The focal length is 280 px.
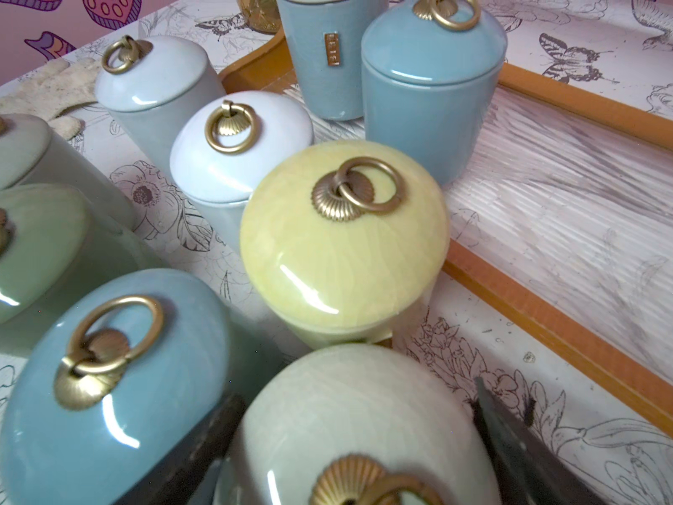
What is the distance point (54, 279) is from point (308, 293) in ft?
0.37

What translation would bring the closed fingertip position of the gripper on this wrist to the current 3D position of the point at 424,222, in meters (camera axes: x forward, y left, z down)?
(0.003, -0.024, -0.059)

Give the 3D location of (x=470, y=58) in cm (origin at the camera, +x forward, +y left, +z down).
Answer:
(12.9, -6.3, -8.6)

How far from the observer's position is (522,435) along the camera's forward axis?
0.07 metres

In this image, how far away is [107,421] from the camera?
8.3 cm

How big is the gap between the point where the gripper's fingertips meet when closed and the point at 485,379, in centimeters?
9.3

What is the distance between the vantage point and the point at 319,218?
0.323ft

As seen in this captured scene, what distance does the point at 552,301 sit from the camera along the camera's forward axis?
0.526 ft

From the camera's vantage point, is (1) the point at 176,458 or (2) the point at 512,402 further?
(2) the point at 512,402

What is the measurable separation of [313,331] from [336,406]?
29 millimetres

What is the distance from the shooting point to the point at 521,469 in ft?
0.22

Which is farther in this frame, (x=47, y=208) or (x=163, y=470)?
(x=47, y=208)

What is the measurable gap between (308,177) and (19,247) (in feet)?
0.40

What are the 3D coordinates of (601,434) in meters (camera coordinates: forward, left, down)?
(0.131, -0.130, 0.083)

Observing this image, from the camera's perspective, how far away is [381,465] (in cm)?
6.3

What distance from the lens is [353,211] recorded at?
97 mm

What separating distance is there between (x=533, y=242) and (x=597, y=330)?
58 millimetres

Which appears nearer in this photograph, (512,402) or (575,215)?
(512,402)

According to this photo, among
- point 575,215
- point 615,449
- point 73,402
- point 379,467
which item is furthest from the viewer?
point 575,215

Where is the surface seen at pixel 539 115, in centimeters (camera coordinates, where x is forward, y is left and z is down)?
(23.1, -17.5, -11.0)

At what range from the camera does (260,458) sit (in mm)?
70

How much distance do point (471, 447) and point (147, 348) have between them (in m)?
0.10

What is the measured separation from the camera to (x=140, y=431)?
8.2cm

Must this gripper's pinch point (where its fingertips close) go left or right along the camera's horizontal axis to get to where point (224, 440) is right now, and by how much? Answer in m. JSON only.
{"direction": "left", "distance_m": 0.040}

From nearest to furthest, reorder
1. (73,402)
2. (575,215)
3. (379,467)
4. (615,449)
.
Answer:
1. (379,467)
2. (73,402)
3. (615,449)
4. (575,215)

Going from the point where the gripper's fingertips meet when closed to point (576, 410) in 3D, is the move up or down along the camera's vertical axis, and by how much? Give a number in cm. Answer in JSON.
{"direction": "down", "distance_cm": 2.6}

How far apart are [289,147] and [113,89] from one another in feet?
0.43
